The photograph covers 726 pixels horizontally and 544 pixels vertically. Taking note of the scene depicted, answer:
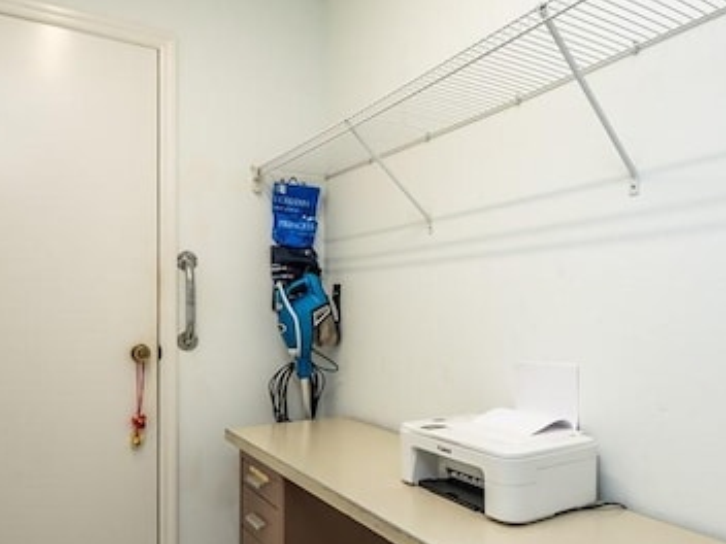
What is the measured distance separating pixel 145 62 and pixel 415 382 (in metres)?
1.73

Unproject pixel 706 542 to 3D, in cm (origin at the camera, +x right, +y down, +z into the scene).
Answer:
(72, 57, 113)

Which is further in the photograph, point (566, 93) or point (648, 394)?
point (566, 93)

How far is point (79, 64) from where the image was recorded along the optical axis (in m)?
2.58

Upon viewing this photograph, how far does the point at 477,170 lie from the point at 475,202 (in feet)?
0.35

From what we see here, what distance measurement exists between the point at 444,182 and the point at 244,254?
3.58 feet

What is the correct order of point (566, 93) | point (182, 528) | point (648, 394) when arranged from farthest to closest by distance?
point (182, 528) > point (566, 93) > point (648, 394)

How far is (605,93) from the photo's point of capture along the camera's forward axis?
4.96 feet

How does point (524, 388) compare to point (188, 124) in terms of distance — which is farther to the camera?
point (188, 124)

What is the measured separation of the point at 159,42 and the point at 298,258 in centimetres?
104

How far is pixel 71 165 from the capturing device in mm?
2531

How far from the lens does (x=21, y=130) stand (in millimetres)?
2466

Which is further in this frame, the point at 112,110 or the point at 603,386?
the point at 112,110

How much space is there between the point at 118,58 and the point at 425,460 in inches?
81.3

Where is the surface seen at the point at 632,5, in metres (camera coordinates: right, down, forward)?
(0.64, -0.62, 1.40)

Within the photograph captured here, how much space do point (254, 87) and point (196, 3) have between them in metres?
0.40

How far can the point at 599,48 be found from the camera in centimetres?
154

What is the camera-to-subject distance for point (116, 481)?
252cm

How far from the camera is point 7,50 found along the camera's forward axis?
8.12 ft

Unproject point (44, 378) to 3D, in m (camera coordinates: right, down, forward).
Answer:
(-1.19, 0.42, 2.44)

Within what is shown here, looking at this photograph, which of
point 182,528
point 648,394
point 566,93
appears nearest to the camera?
point 648,394

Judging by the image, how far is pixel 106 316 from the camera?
2541 millimetres

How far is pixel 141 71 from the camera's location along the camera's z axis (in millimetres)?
2685
